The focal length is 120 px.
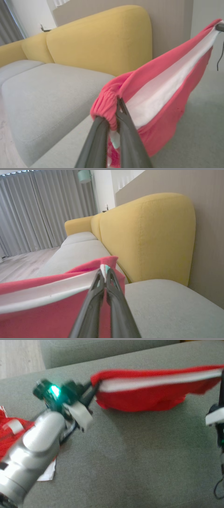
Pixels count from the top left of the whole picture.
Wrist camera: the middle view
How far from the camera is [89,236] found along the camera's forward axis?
72.49 inches

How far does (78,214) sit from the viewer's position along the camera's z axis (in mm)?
3334

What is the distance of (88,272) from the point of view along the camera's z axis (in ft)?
0.357

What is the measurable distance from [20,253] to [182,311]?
13.234 ft

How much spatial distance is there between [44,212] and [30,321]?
12.029ft

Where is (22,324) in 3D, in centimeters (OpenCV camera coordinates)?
(-9.9, 7.8, 11.2)

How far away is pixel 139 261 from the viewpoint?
21.89 inches

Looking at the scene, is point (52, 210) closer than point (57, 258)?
No

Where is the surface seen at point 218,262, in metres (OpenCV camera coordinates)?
(0.457, 0.036, 0.505)

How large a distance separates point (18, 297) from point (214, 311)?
0.407 metres

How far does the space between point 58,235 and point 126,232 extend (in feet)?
10.532

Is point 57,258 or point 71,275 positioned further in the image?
point 57,258

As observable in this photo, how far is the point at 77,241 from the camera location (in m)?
1.614

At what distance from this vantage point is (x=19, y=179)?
277.6 cm

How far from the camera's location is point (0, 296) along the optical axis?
103 mm

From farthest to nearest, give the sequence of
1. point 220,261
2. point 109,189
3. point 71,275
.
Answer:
point 109,189, point 220,261, point 71,275

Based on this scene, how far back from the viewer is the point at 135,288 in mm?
410
